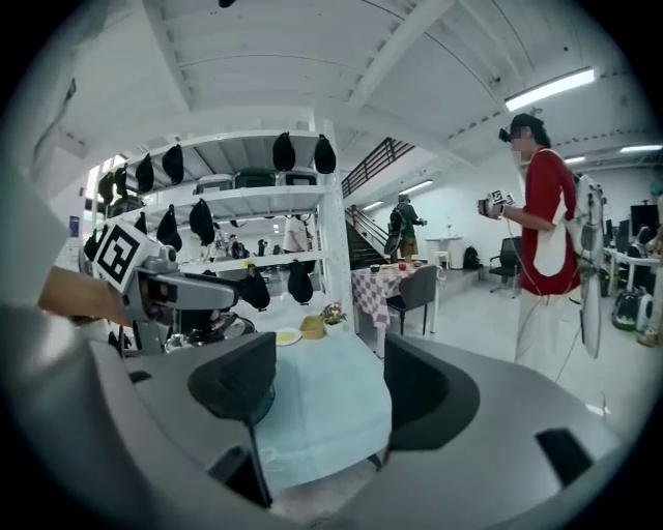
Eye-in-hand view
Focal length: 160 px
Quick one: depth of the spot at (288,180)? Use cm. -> approx. 105.2 cm
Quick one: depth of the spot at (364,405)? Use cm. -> approx. 31.2 cm
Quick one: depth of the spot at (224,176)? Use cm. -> approx. 95.6 cm
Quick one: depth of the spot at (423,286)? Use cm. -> approx. 130.6 cm
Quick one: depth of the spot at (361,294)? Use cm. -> approx. 149.6 cm
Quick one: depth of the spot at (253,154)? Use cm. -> approx. 105.4 cm
